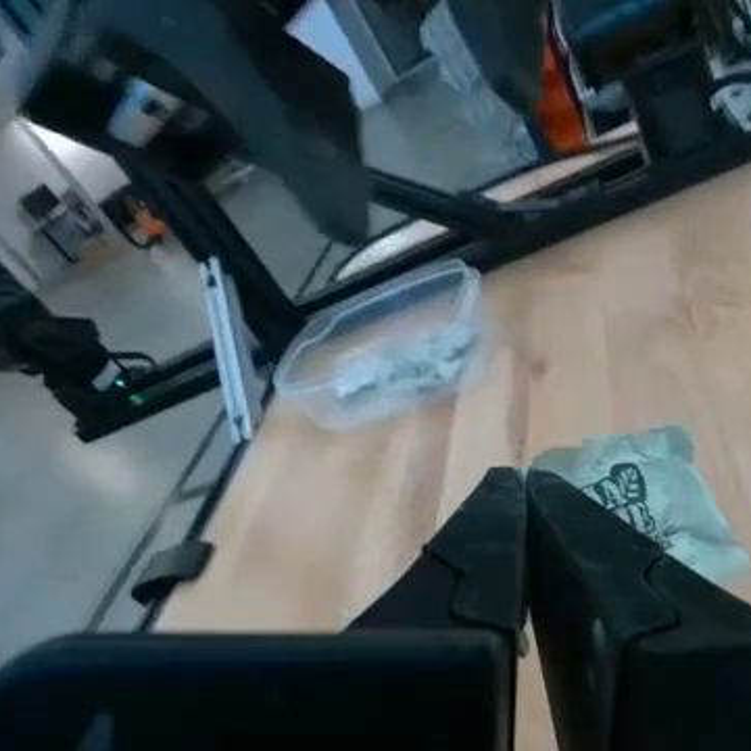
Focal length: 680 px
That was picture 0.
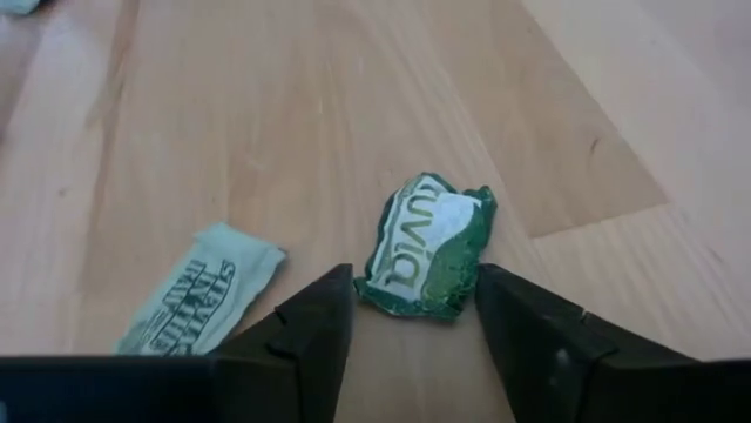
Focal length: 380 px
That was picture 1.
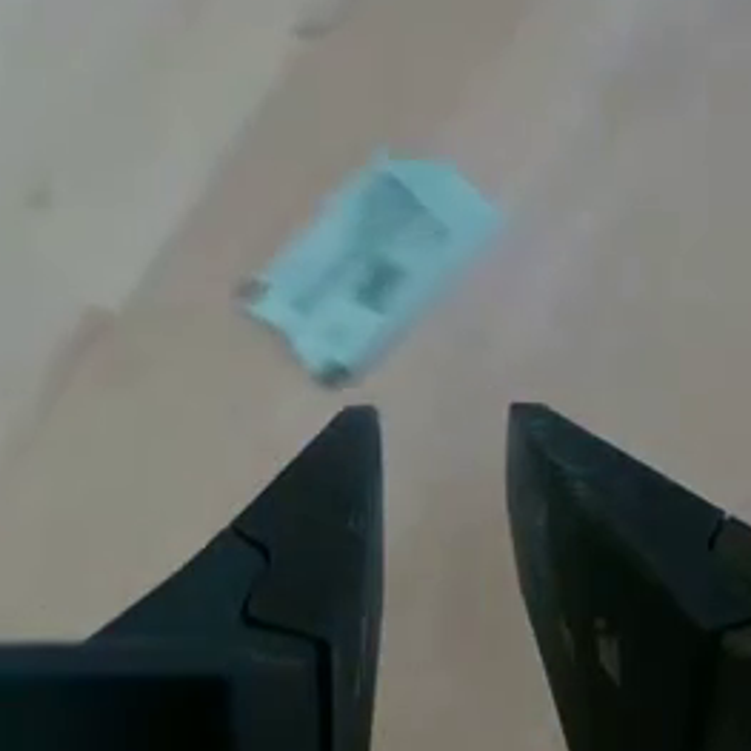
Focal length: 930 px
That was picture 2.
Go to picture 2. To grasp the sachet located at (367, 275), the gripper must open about 35 mm.
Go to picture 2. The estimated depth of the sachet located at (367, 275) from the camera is 226 mm.
